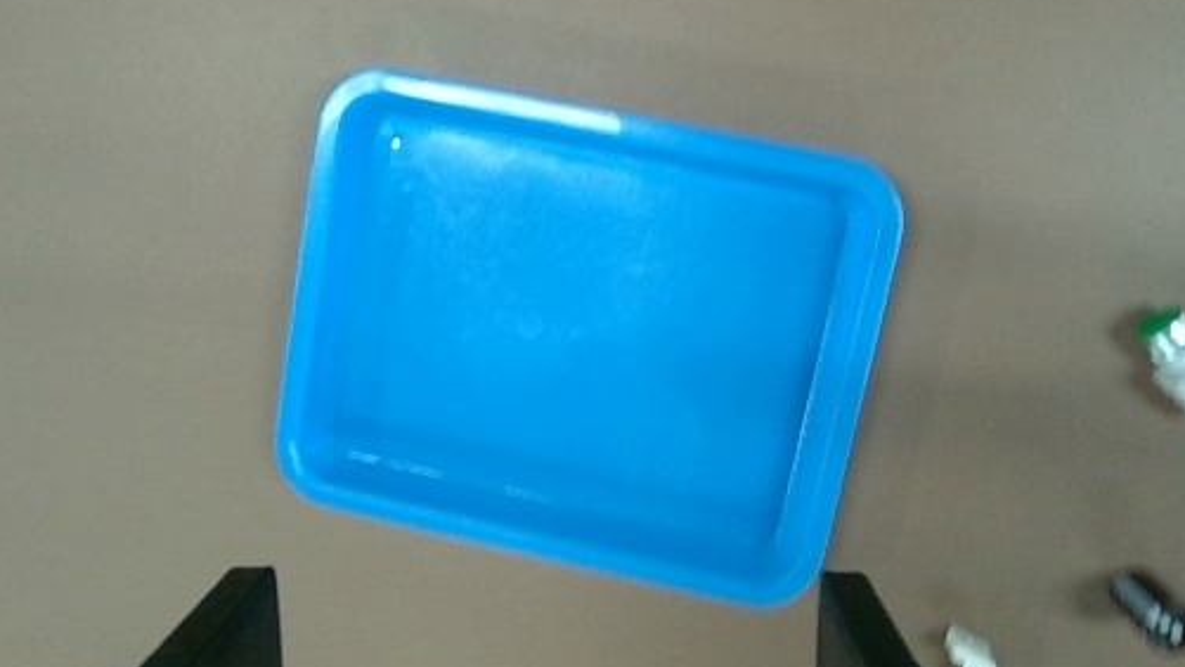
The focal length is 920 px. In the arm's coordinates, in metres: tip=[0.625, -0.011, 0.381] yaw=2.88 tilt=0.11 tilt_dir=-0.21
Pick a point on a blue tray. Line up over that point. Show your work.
Blue tray: at (587, 337)
Spot straight below the gripper: (663, 321)
Offset right in the picture ≈ -0.045 m
Offset up in the picture ≈ -0.010 m
Picture right, in the arm's axes = (cos(yaw), sin(yaw)) = (cos(2.88), sin(2.88)) = (-0.966, 0.259)
Picture up, in the arm's axes = (-sin(yaw), cos(yaw)) = (-0.259, -0.966)
Move = offset right × picture right + offset up × picture up = -0.045 × (-0.966, 0.259) + (-0.010) × (-0.259, -0.966) = (0.046, -0.002) m
Target = tip + move = (0.625, -0.011) + (0.046, -0.002) = (0.671, -0.013) m
Distance to move = √(0.046² + (-0.002)²) = 0.046 m
Already lined up (within 0.02 m)? 0.046 ≥ 0.02, so no
